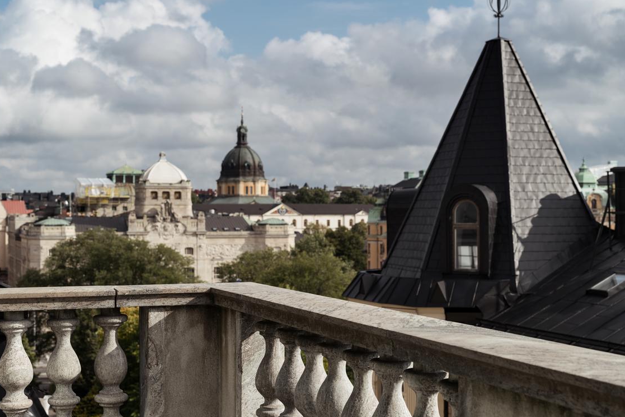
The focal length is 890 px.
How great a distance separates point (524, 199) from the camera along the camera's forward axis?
21737 mm

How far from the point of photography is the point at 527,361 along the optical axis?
96.0 inches

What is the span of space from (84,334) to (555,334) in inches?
1484

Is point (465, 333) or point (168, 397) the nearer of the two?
point (465, 333)

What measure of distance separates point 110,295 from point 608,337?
509 inches

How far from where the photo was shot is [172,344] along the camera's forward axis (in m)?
4.62

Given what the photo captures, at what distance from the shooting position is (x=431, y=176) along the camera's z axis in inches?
909

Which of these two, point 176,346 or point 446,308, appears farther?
point 446,308

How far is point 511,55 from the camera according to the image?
23173 millimetres

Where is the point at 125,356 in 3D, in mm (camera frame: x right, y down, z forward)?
(-919, 726, 4351)

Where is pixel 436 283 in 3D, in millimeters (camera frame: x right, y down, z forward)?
(2950, 1775, 21221)

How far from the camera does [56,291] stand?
14.0 feet

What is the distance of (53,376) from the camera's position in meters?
4.13

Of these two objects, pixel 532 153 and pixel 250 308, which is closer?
pixel 250 308

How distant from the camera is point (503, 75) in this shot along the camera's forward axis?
22.8m

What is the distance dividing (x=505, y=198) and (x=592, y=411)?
64.7 ft

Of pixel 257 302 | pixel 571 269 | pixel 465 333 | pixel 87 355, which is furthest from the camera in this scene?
pixel 87 355

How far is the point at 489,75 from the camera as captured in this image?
23.0 meters

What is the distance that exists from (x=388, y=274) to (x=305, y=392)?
20071 millimetres

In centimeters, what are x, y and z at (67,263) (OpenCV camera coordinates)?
(-2138, 481, 7740)

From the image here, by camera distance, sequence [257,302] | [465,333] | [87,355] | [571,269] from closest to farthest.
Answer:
[465,333] → [257,302] → [571,269] → [87,355]

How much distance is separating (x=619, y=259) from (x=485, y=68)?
6.49 m

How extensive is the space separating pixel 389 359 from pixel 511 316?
1667 centimetres
